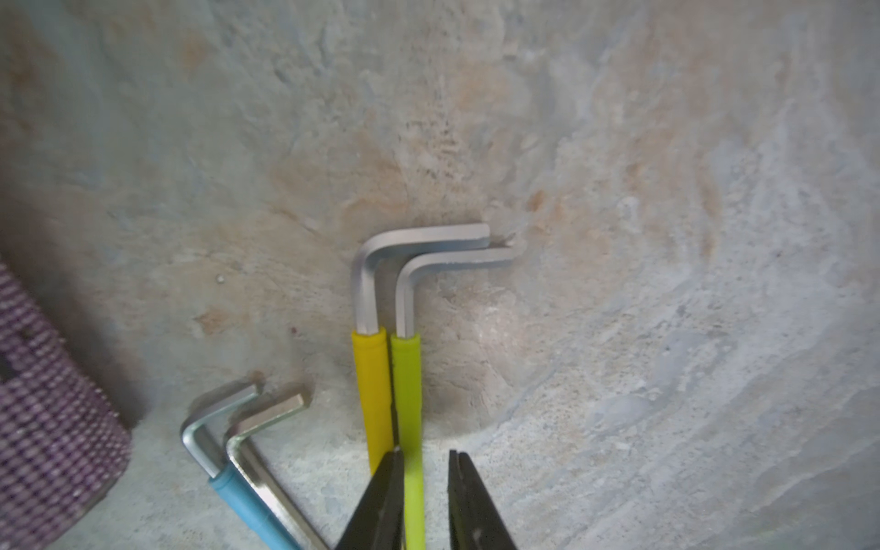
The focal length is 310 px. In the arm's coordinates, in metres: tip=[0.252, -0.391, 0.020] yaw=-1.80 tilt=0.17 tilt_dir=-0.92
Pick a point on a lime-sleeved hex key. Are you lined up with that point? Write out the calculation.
Lime-sleeved hex key: pixel (408, 381)
Going straight down, the gripper lands at: (429, 437)
Error right in the picture ≈ -0.006 m
Error up in the picture ≈ 0.026 m
Picture right, in the arm's axes = (cos(yaw), sin(yaw)) = (cos(-1.80), sin(-1.80)) = (-0.227, -0.974)
Picture up, in the arm's axes = (-sin(yaw), cos(yaw)) = (0.974, -0.227)
Move = error right × picture right + error up × picture up = -0.006 × (-0.227, -0.974) + 0.026 × (0.974, -0.227) = (0.027, 0.000) m
Goal = tip + move = (0.252, -0.391) + (0.027, 0.000) = (0.279, -0.391) m
Length of the move = √(0.027² + 0.000²) = 0.027 m
Lined up (within 0.02 m)? 0.027 ≥ 0.02, so no
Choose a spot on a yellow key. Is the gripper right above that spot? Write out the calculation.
Yellow key: pixel (374, 381)
Going straight down, the gripper lands at: (429, 437)
Error right in the picture ≈ -0.016 m
Error up in the picture ≈ 0.028 m
Picture right, in the arm's axes = (cos(yaw), sin(yaw)) = (cos(-1.80), sin(-1.80)) = (-0.227, -0.974)
Picture up, in the arm's axes = (-sin(yaw), cos(yaw)) = (0.974, -0.227)
Move = error right × picture right + error up × picture up = -0.016 × (-0.227, -0.974) + 0.028 × (0.974, -0.227) = (0.031, 0.009) m
Goal = tip + move = (0.252, -0.391) + (0.031, 0.009) = (0.283, -0.382) m
Length of the move = √(0.031² + 0.009²) = 0.032 m
Lined up (within 0.02 m)? 0.032 ≥ 0.02, so no
